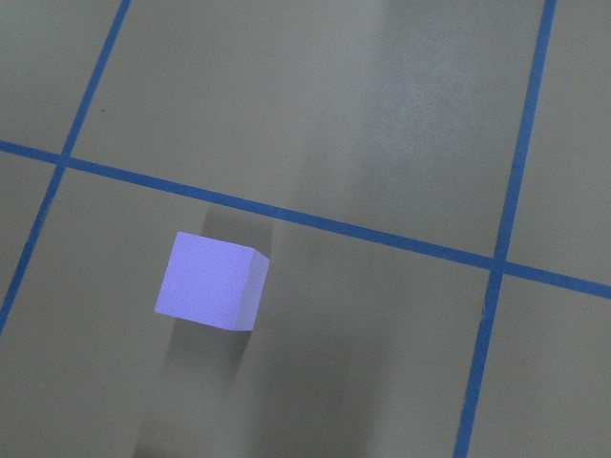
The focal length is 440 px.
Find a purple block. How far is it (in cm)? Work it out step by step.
Location: (212, 281)
Opposite edges: (166, 270), (260, 294)
Span in the image = sqrt((260 - 166)^2 + (294 - 270)^2) = 97 px
Physical span: about 7.7 cm
Distance = focal length * physical span / span in the image = 440 * 7.7 / 97 = 34.9 cm
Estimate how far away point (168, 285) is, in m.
0.322
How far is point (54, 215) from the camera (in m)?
0.409
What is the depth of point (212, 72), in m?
0.422
